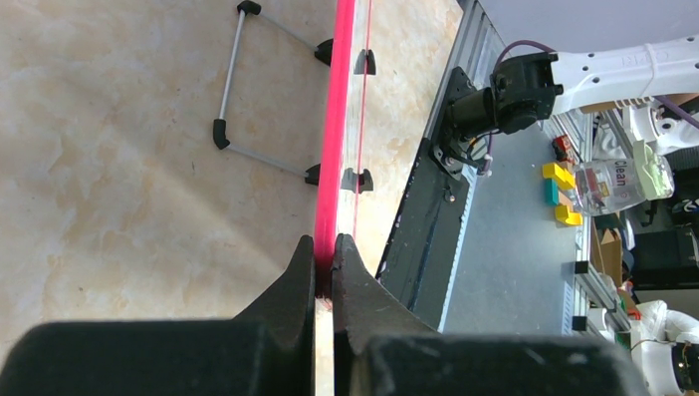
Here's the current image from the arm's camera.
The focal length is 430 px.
### depth check: the surface at (470,278) beyond the surface at (521,260)?
No.

### Estimate the camera's range to the surface at (475,374).
~3.2 centimetres.

### For this image, is the camera closer to the surface at (158,234) or not, when compared with the surface at (697,171)?
Yes.

### Judge whether the surface at (627,255) lies more than 230 centimetres away from the camera.
No.

### Say the depth of the surface at (182,266).
~32.2 centimetres.

### Now find how far the surface at (697,171) is from the surface at (475,374).
~248.6 centimetres.

### How far is the surface at (158,234) from the surface at (521,260)?
~61.2 centimetres.

